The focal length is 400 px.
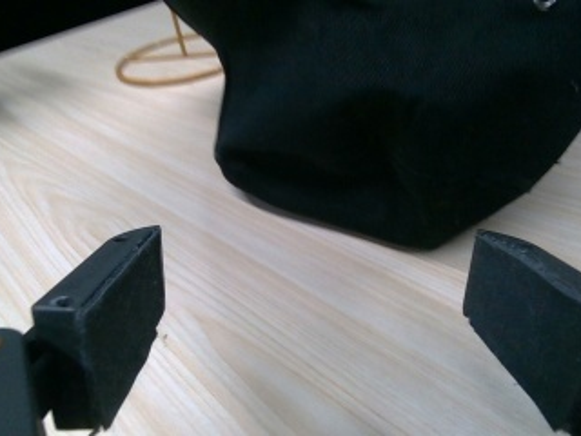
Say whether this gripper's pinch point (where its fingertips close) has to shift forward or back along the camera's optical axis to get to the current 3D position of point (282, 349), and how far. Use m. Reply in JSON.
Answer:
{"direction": "forward", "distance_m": 0.041}

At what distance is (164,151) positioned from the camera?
0.28 meters

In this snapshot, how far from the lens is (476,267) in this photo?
9.8cm

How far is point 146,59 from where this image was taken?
45.6 cm

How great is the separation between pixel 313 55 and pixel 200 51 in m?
0.34

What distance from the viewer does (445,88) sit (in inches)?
5.36

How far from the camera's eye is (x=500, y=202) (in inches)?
6.77

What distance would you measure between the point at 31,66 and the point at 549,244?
0.59 meters

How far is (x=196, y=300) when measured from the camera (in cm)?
17.6

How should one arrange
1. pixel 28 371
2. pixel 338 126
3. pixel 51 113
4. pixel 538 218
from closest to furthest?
pixel 28 371 → pixel 338 126 → pixel 538 218 → pixel 51 113

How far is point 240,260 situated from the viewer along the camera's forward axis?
0.19m

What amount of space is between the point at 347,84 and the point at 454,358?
0.11m

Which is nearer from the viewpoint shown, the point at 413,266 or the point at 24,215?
the point at 413,266

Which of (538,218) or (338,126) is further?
(538,218)

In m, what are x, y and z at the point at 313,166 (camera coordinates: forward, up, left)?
(0.183, 0.024, -0.010)

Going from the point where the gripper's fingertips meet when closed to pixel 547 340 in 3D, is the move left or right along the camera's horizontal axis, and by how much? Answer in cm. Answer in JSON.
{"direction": "right", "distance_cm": 4.4}

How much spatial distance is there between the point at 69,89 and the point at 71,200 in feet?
0.73

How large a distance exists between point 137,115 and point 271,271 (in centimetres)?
22.8

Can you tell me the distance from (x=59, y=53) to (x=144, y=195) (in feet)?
1.36

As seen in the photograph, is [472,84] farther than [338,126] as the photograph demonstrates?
No

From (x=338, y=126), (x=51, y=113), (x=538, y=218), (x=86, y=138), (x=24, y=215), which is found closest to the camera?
(x=338, y=126)

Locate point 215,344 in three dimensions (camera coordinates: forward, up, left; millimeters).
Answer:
(158, -51, 31)

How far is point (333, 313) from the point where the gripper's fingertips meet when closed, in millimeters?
62

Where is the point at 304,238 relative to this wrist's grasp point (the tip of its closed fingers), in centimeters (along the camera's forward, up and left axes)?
(8.6, -0.4, -0.2)

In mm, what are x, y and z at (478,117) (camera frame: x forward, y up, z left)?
(140, 35, -66)

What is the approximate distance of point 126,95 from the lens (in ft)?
1.23

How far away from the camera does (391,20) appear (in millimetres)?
137
